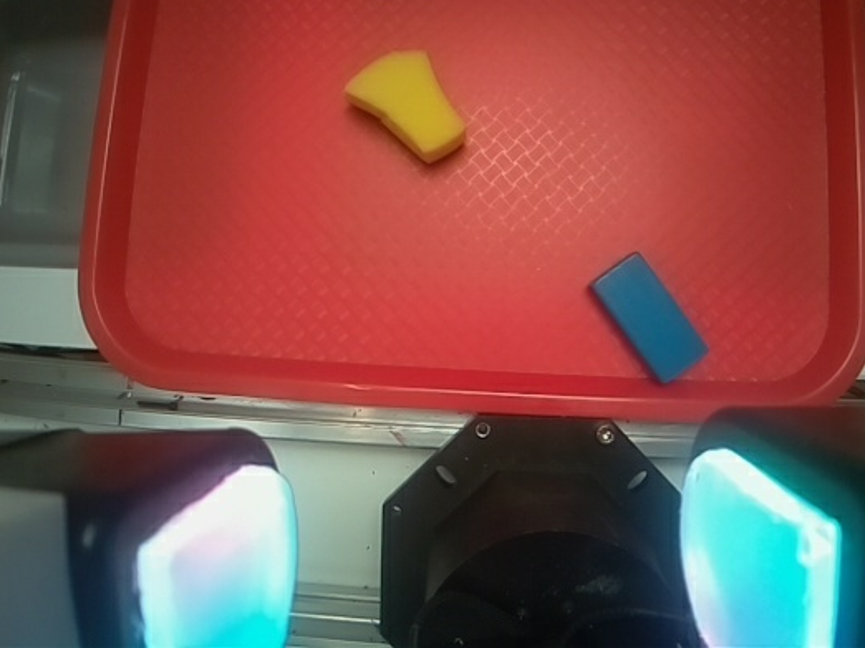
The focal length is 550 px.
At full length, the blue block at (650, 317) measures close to 6 cm.
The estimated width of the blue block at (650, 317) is 3 cm.
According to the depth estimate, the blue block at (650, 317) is 27 cm from the camera.
